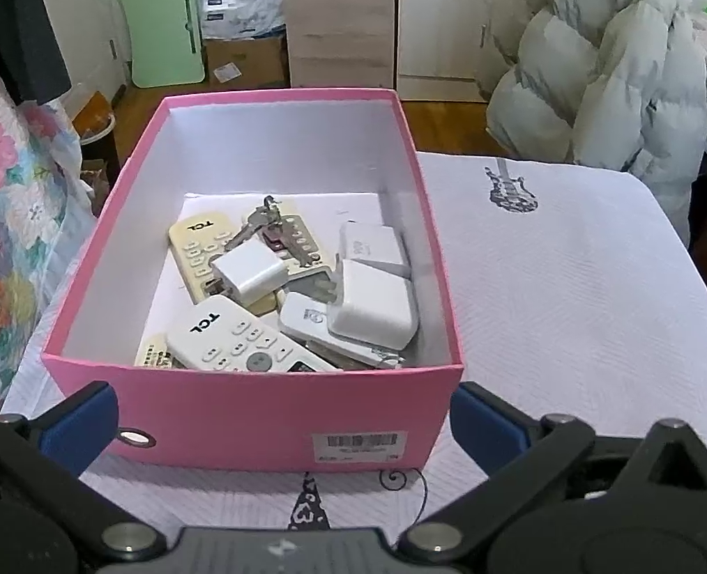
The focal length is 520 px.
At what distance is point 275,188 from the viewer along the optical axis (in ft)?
1.639

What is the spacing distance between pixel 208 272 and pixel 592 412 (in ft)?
1.024

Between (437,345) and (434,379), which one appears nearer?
(434,379)

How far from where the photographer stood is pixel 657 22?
74.3 centimetres

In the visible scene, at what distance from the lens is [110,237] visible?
1.034ft

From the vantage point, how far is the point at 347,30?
1986 millimetres

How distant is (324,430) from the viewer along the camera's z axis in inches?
10.41

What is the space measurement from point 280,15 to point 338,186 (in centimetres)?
191.8

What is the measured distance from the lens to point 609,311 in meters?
0.411

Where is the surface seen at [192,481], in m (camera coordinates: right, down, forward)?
(-0.096, 0.122, 0.296)

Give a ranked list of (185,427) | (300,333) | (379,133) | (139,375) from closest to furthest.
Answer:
(139,375), (185,427), (300,333), (379,133)

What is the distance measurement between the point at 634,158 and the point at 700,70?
0.243 m

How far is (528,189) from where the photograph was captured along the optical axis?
0.529 metres

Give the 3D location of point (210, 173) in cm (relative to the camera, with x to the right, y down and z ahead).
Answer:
(-13.7, -11.1, 48.4)

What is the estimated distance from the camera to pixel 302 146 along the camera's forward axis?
46.9cm

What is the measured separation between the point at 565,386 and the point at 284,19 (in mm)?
2024

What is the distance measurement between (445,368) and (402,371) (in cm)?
2.0

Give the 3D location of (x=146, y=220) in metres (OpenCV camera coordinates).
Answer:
(-0.163, -0.053, 0.389)

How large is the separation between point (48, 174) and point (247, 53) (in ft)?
4.424

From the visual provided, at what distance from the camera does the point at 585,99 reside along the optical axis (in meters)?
0.922

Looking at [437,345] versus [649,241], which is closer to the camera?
[437,345]

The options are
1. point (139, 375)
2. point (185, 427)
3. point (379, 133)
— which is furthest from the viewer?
point (379, 133)

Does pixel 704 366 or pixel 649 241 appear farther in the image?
pixel 649 241
